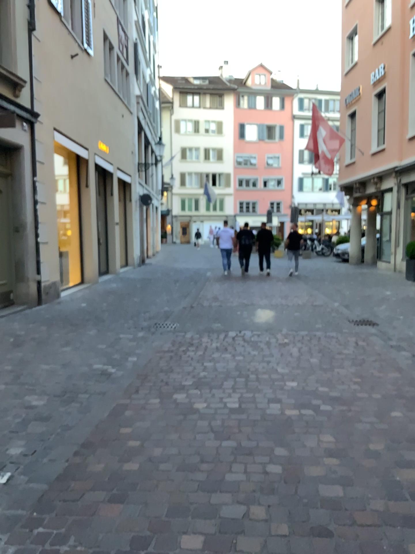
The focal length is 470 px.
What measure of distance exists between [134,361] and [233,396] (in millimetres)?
1484

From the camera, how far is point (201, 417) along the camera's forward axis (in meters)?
3.30

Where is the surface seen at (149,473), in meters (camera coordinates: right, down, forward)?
(-0.31, 1.10, 2.53)

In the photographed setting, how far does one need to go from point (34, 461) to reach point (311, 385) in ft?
7.40

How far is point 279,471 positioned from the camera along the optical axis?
2.51m

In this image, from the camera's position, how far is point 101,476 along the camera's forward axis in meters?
2.53

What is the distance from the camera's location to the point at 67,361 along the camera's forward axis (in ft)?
15.7

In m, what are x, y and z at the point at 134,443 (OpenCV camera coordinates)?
(-0.46, 1.08, 2.92)

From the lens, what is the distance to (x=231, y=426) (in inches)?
123

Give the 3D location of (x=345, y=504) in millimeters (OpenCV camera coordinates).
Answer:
(660, 1104, 2205)

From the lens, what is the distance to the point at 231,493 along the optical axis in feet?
7.56

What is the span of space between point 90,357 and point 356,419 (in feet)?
9.44

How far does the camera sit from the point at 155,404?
360 cm

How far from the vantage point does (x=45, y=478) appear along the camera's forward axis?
253cm

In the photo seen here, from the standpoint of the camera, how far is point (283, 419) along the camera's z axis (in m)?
3.22
